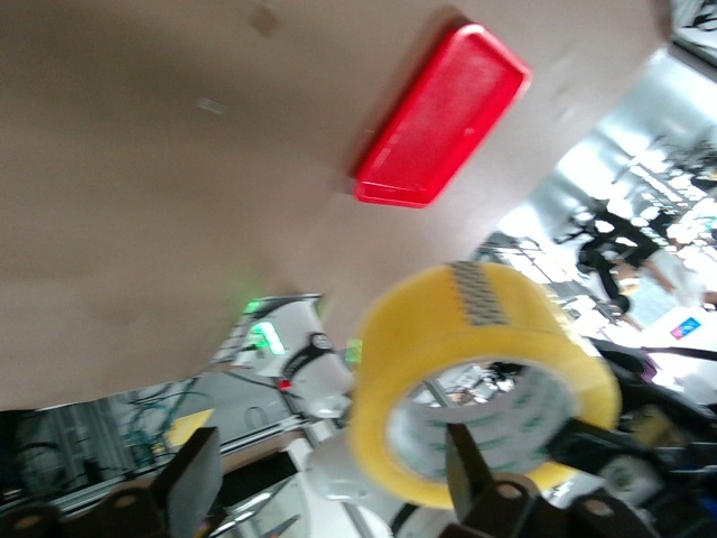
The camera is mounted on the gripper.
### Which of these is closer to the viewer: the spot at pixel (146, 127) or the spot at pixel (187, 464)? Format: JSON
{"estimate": "spot at pixel (187, 464)"}

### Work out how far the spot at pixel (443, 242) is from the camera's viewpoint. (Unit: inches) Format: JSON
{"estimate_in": 49.8}

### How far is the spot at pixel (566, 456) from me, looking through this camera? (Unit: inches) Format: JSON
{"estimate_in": 10.8}

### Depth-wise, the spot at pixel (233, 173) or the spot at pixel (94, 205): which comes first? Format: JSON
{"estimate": "spot at pixel (94, 205)"}

